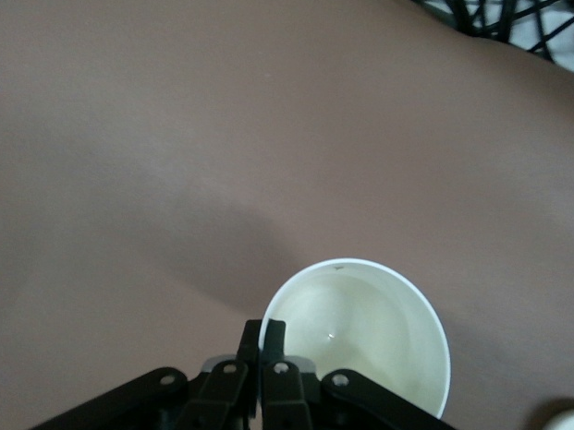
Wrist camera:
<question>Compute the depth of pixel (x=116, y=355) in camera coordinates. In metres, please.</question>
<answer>0.292</answer>
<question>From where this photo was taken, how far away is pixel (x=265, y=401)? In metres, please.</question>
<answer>0.094</answer>
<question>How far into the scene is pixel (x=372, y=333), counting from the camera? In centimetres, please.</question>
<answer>18.3</answer>
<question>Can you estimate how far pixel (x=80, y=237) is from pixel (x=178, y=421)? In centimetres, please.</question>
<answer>26.7</answer>
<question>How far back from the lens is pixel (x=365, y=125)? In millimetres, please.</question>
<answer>296</answer>
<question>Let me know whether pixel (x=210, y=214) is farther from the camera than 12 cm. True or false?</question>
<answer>True.</answer>
